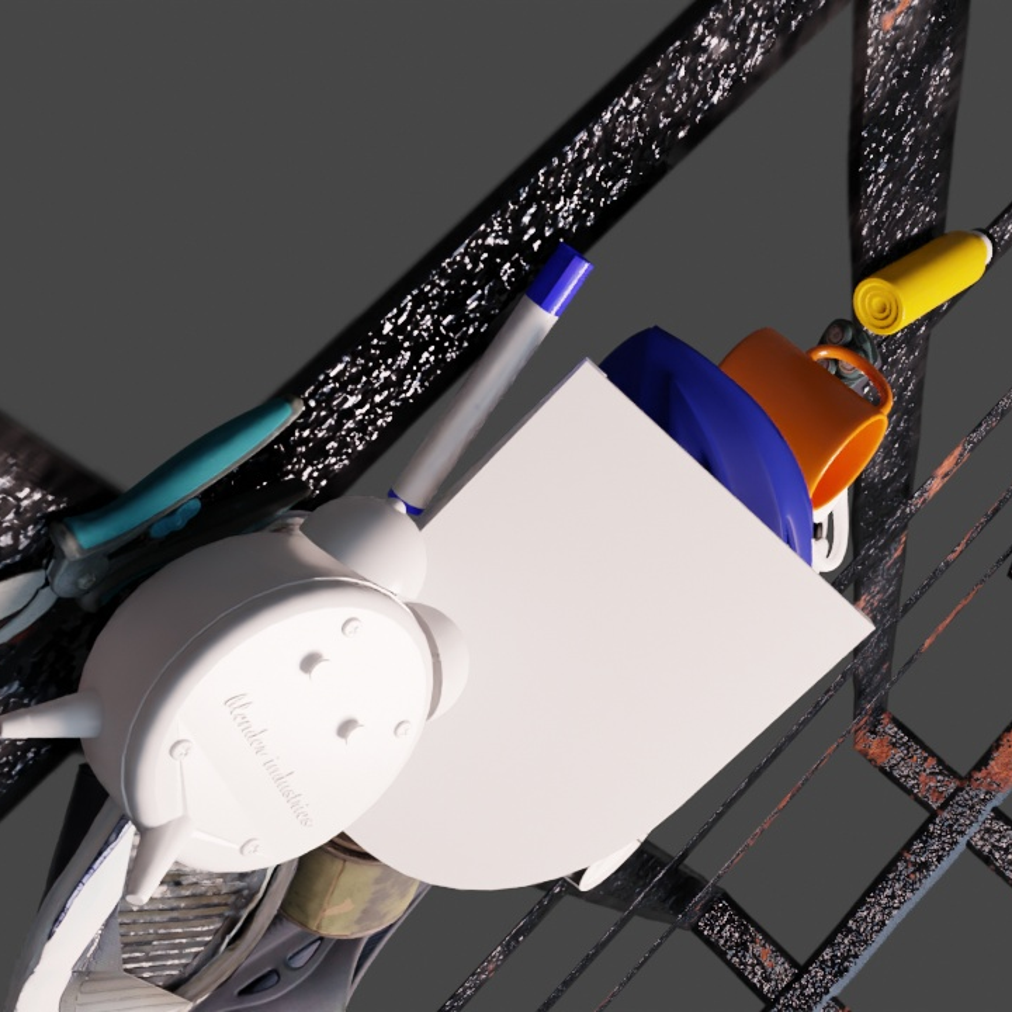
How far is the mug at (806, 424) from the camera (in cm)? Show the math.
Opposite edges: (756, 330), (855, 479)
Real size ~ 11.6 cm
Size in pixels = sqrt((855 - 756)**2 + (479 - 330)**2) = 179 px
Focal length ~ 1290 px
Depth = focal length * real size / size in pixels = 1290 * 11.6 / 179 = 83.6 cm
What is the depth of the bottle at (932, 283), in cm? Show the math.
Opposite edges: (856, 320), (991, 240)
Real size ~ 11.5 cm
Size in pixels = sqrt((991 - 856)**2 + (320 - 240)**2) = 157 px
Depth = focal length * real size / size in pixels = 1290 * 11.5 / 157 = 94.5 cm
